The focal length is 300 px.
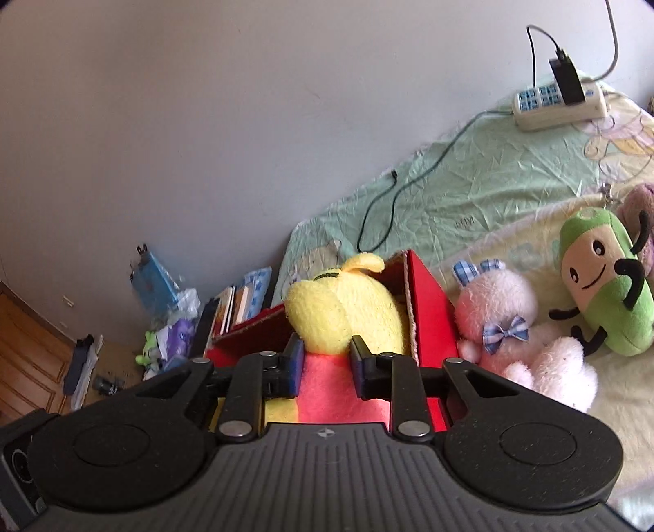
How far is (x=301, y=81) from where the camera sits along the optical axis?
49.8cm

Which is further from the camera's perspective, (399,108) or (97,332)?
(97,332)

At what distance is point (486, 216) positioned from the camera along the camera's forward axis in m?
0.360

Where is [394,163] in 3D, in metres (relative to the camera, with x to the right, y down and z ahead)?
(0.138, -0.216, 0.604)

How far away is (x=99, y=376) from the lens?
797mm

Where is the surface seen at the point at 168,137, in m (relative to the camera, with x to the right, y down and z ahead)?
(-0.372, -0.300, 0.592)

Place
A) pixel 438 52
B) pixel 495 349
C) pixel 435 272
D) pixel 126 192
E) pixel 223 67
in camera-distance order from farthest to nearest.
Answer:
pixel 126 192 > pixel 223 67 > pixel 438 52 > pixel 435 272 > pixel 495 349

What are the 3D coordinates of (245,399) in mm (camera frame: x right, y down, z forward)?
(-20, 32, 67)

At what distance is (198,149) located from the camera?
24.26 inches

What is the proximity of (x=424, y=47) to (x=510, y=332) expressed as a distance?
49.3cm

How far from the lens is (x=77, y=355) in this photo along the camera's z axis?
0.950 metres

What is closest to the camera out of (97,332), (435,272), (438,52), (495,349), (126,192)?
(495,349)

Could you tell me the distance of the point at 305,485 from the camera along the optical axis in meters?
0.043

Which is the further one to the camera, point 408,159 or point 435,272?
point 408,159

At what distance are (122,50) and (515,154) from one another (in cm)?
79.2

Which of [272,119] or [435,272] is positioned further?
[272,119]

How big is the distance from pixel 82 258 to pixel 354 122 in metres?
1.165

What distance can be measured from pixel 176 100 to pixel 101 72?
9.25 inches

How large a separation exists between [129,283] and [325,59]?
1.057 meters

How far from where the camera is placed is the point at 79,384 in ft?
2.940

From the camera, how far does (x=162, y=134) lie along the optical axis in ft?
1.918

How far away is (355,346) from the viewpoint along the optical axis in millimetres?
122

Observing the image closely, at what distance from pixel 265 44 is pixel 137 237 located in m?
0.711
